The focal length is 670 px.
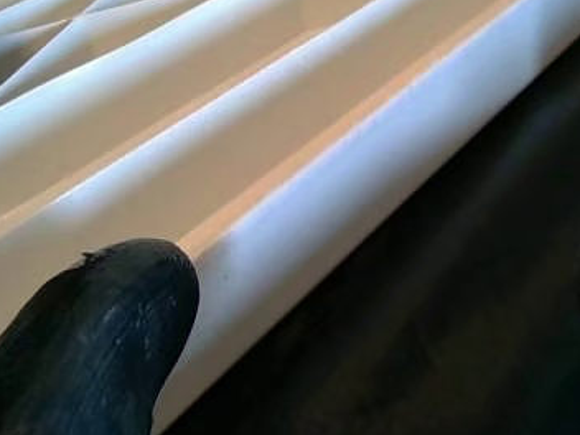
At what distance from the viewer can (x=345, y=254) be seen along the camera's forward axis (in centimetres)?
16.6

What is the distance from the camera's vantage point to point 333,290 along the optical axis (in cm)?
16.0

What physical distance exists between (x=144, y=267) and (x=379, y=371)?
0.068 meters

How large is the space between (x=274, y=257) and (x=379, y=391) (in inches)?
1.41

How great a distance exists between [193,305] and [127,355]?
24mm

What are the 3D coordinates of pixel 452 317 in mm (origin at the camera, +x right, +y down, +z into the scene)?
(36, 22, 144)

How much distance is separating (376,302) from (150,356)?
0.265 ft

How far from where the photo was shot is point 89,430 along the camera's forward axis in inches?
2.67

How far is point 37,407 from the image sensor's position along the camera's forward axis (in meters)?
0.063

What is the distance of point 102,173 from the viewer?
0.479ft

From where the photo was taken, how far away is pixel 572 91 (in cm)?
21.6

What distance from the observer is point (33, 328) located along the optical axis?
0.070 m

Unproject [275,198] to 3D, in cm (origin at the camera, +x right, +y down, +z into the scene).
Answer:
(-0.3, -0.4, 13.8)

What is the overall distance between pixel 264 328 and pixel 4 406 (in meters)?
0.091

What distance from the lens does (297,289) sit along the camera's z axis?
0.156m

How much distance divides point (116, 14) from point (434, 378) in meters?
0.192

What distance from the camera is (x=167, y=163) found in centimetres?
15.9

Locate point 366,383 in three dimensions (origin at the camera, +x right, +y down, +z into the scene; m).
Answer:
(0.016, 0.034, 0.136)
